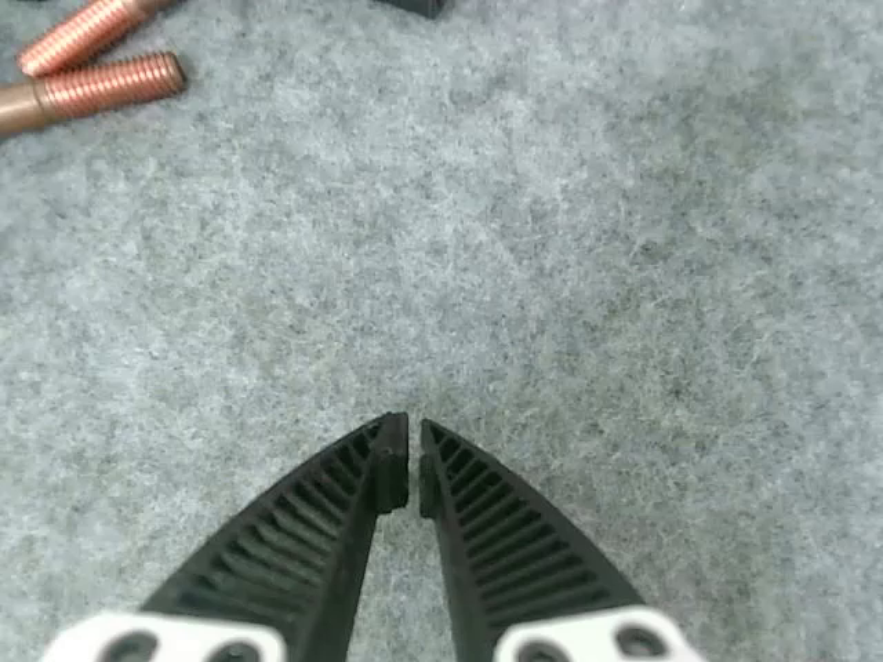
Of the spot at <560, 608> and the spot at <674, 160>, the spot at <674, 160> is lower.
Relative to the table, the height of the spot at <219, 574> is 50mm.
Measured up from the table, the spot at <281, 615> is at 54mm.
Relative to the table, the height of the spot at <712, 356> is 0mm.
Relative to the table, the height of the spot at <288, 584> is 50mm.
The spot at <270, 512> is 38mm above the table.
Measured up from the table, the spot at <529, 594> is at 52mm.
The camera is 140mm above the table.
